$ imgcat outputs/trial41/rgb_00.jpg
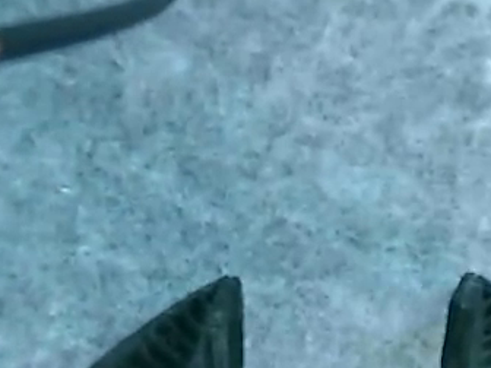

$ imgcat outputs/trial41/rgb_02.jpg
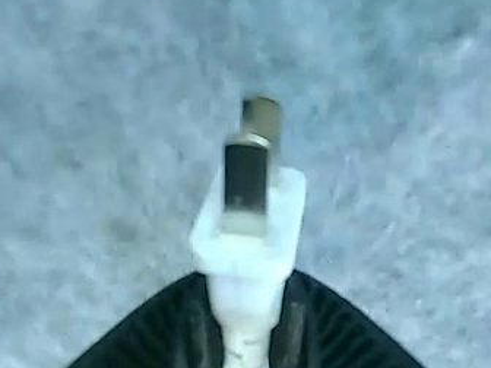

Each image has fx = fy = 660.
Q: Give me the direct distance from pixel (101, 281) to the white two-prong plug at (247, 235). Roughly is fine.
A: Approx. 3 inches
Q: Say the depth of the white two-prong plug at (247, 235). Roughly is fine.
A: Approx. 4 inches
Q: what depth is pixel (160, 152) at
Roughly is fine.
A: Approx. 5 inches
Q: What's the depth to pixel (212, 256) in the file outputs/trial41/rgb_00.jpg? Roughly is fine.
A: Approx. 5 inches
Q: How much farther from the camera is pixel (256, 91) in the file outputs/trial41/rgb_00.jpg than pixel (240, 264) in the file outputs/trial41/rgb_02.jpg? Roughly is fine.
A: 1 inch
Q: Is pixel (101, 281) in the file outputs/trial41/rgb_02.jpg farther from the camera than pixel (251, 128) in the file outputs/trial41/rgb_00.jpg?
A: Yes
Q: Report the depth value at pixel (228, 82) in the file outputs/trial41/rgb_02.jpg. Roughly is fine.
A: Approx. 5 inches
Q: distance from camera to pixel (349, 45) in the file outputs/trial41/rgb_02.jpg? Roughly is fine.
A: Approx. 5 inches
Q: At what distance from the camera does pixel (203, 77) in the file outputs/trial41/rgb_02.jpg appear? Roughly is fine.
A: Approx. 5 inches
